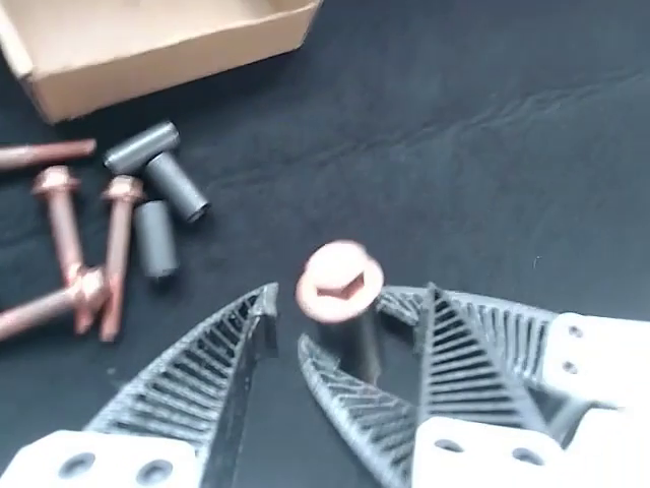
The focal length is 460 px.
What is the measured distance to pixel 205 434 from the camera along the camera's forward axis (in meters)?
0.081

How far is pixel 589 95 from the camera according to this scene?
0.368 metres

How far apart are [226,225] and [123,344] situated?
0.256 feet

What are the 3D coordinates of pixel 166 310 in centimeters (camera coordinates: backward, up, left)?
(-22.8, -3.3, 7.9)

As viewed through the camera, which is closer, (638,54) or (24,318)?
(24,318)

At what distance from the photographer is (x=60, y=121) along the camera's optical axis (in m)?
0.236

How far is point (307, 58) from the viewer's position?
298mm

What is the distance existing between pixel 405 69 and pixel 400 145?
0.061 metres

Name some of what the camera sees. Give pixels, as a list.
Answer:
- dark sleeve (358, 341)
- bolt (341, 283)

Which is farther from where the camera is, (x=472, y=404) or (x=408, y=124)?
(x=408, y=124)

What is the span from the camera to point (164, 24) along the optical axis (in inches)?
10.60

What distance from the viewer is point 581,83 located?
0.369 m

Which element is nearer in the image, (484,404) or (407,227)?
(484,404)

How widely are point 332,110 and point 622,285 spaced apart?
9.14 inches

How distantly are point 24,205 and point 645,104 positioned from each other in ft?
1.496

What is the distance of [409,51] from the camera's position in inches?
12.85

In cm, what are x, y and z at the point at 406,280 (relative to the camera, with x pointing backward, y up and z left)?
(-27.3, -2.2, -4.8)

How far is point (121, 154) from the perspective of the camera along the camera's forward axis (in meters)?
0.228
